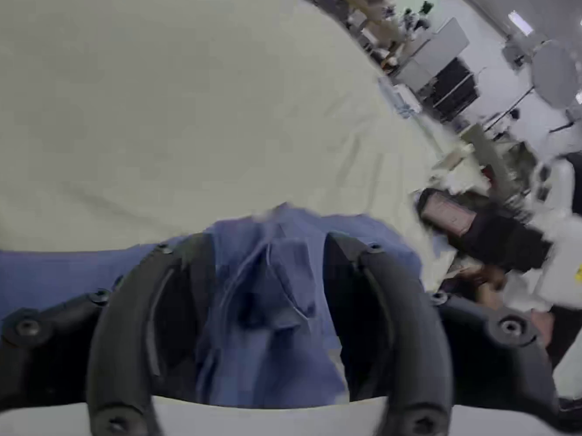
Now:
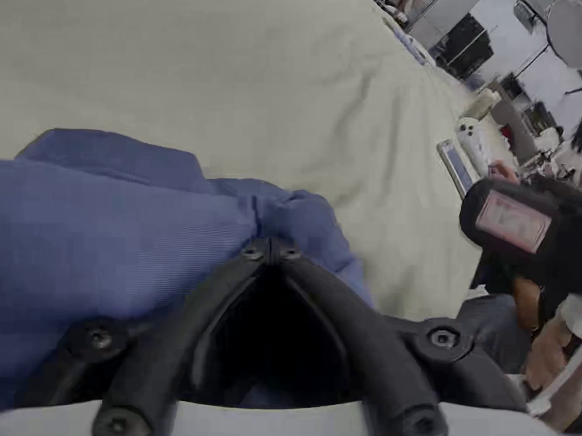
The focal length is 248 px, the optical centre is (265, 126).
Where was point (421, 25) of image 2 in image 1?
[410, 69]
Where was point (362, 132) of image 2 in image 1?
[351, 186]
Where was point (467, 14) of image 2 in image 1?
[456, 58]
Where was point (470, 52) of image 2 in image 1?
[456, 95]
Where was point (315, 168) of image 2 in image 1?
[322, 212]
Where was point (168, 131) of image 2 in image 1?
[240, 188]
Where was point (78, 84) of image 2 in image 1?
[179, 154]
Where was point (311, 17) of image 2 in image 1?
[317, 88]
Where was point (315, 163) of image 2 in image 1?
[322, 209]
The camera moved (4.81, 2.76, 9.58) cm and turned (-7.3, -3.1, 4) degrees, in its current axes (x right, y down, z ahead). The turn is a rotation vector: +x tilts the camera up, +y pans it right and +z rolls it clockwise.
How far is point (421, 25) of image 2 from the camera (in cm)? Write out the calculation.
Match in image 1: (410, 69)
Lens distortion: too large to triangulate
Depth ≈ 365.1 cm
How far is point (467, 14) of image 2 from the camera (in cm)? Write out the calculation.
Match in image 1: (456, 58)
Lens distortion: too large to triangulate
Depth ≈ 321.3 cm
